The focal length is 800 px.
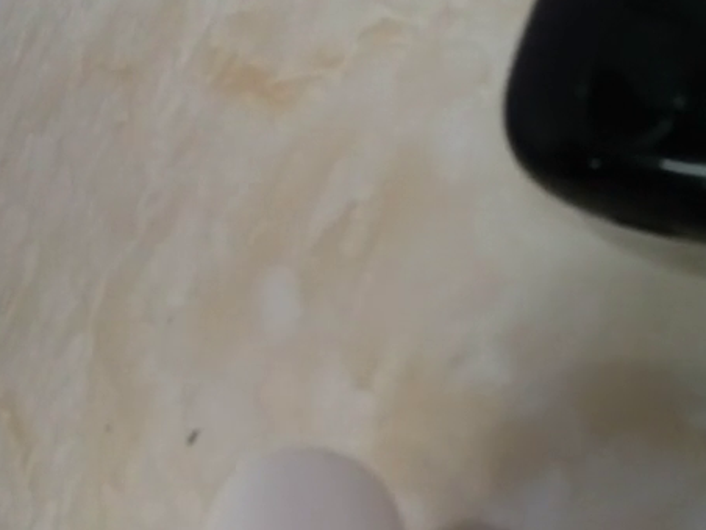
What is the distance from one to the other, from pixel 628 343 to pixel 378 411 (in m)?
0.05

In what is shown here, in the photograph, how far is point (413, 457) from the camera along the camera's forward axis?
0.413ft

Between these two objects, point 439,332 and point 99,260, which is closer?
point 439,332

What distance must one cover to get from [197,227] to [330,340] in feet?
0.22

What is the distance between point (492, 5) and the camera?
0.480ft

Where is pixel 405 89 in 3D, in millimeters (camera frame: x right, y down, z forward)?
(11, -35, 158)

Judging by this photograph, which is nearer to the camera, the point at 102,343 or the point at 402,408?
the point at 402,408

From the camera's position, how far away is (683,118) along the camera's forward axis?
87 mm

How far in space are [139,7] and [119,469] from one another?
185mm

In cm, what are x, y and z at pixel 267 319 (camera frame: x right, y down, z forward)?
(-1.8, 1.2, 16.7)

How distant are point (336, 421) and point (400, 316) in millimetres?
22

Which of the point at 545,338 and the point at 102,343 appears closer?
the point at 545,338

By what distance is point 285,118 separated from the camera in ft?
0.62

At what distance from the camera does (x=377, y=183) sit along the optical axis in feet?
0.51

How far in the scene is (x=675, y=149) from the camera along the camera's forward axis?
88 millimetres

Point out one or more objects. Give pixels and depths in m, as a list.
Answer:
- black case (666, 105): 0.089 m

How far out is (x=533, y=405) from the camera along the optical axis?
112 mm

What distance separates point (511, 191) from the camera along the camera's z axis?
0.422 ft
